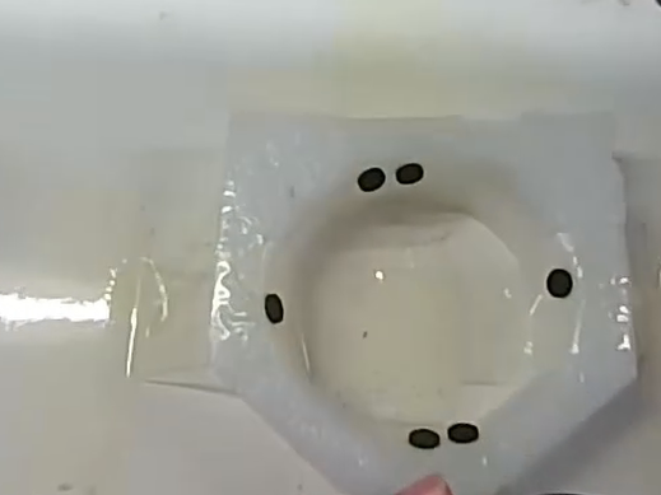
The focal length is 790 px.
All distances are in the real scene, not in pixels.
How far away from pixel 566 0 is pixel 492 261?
134mm

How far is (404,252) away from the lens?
0.319 m

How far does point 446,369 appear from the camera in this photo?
12.11 inches

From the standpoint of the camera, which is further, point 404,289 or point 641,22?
point 641,22

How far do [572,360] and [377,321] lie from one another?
0.076m

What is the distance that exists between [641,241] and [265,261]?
156mm

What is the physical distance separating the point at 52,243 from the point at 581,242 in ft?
0.667

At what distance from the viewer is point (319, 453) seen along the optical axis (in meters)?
0.266

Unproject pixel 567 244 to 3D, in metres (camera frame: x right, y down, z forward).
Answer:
(0.086, -0.001, 0.287)

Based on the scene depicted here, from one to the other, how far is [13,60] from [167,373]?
15.4 cm

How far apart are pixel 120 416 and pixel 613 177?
20.5 cm

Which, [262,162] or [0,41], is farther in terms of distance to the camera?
[0,41]

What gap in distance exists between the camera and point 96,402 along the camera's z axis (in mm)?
300

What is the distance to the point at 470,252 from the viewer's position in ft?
1.042

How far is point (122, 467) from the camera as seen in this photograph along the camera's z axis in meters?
0.293

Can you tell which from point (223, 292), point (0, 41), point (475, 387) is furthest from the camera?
point (0, 41)

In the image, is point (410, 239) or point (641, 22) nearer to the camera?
point (410, 239)

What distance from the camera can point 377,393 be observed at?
305mm

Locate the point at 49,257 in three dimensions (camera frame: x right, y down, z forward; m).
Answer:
(-0.112, 0.004, 0.313)

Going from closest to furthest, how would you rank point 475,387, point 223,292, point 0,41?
point 223,292, point 475,387, point 0,41

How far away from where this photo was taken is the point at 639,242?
0.323 meters

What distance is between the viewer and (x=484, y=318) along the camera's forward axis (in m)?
0.311

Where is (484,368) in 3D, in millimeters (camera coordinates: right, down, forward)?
(59, 46, 306)
